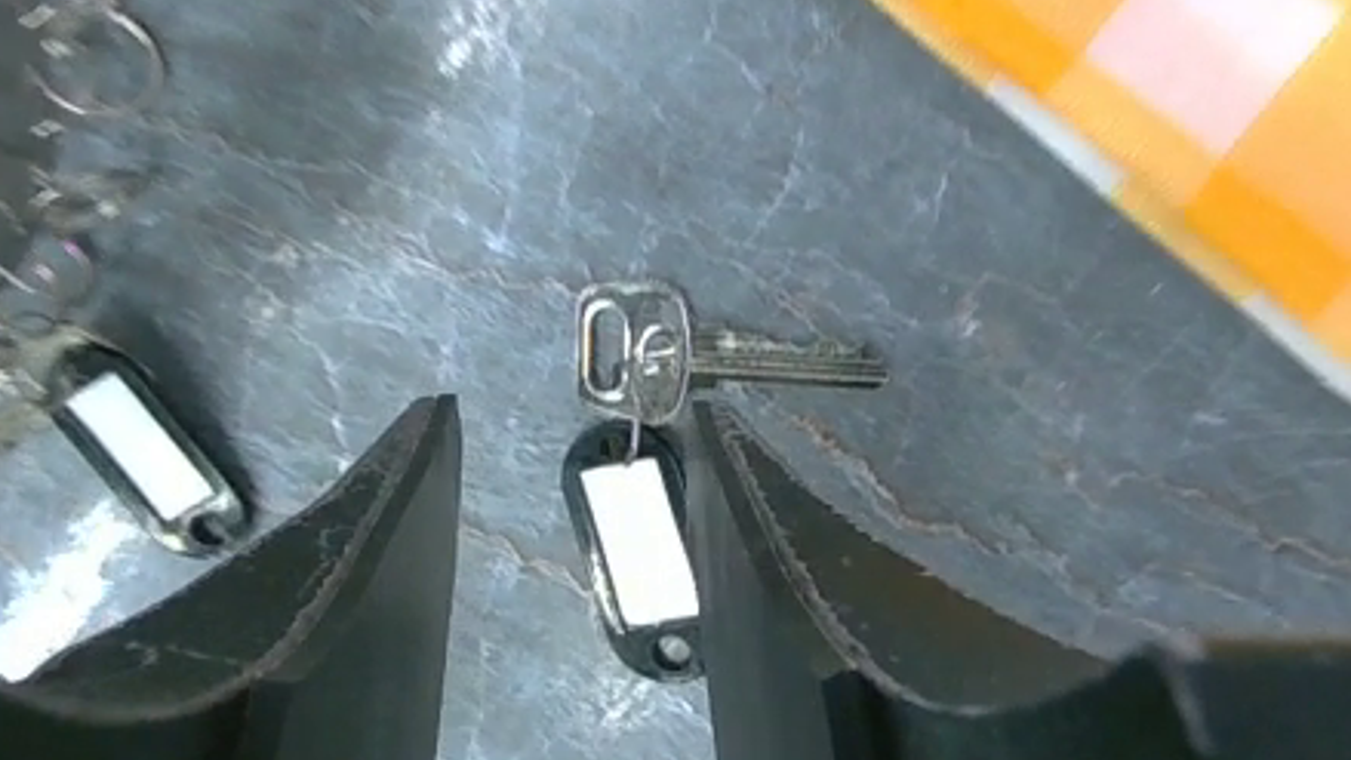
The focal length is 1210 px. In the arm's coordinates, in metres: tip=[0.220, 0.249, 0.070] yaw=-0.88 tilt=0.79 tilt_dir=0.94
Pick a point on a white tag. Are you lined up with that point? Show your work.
White tag: pixel (635, 552)
Where the gripper would land if it went straight down: (658, 345)
Gap right in the picture ≈ -0.004 m
Gap up in the picture ≈ -0.037 m
Picture right, in the arm's axes = (cos(yaw), sin(yaw)) = (cos(-0.88), sin(-0.88)) = (0.637, -0.771)
Picture up, in the arm's axes = (-sin(yaw), cos(yaw)) = (0.771, 0.637)
Move = gap right * picture right + gap up * picture up = -0.004 * (0.637, -0.771) + (-0.037) * (0.771, 0.637) = (-0.031, -0.020) m
New position = tip + move = (0.220, 0.249) + (-0.031, -0.020) = (0.189, 0.229) m
Distance to move = sqrt((-0.031)^2 + (-0.020)^2) = 0.037 m
Lined up (within 0.02 m)? 0.037 >= 0.02, so no
